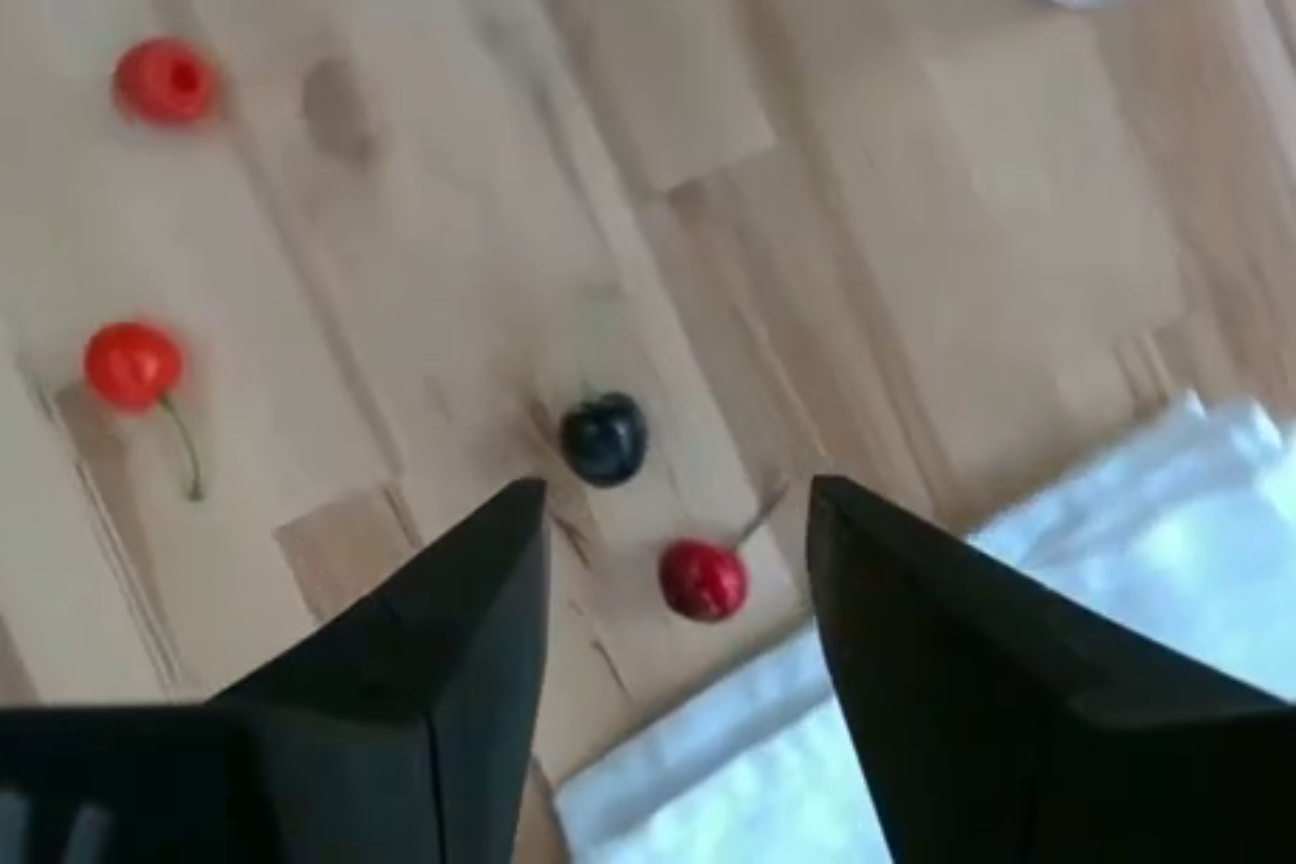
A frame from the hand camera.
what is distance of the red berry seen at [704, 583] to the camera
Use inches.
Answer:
9.6 in.
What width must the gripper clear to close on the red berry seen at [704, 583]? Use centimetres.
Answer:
2.3 cm.
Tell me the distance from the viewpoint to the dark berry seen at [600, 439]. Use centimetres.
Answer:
24.0 cm.
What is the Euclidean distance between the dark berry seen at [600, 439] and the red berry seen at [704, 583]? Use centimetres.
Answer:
4.8 cm.
